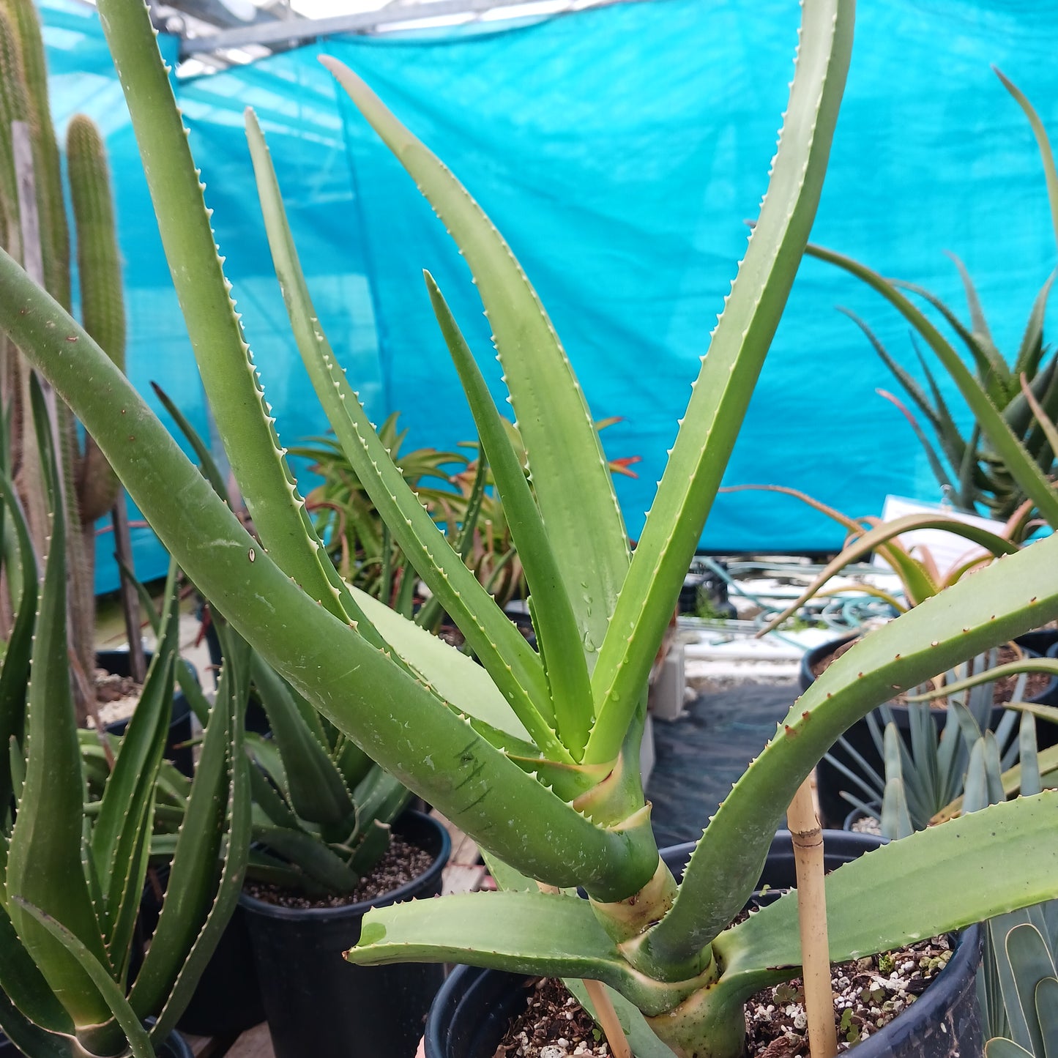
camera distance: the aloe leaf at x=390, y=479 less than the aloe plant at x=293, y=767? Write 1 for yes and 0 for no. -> 1
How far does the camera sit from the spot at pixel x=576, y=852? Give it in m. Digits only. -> 0.66
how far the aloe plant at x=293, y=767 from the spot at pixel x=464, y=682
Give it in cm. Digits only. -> 40
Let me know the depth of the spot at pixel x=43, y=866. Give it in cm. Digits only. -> 89
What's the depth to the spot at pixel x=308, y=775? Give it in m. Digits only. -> 1.13
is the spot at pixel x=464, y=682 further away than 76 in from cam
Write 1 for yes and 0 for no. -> 0
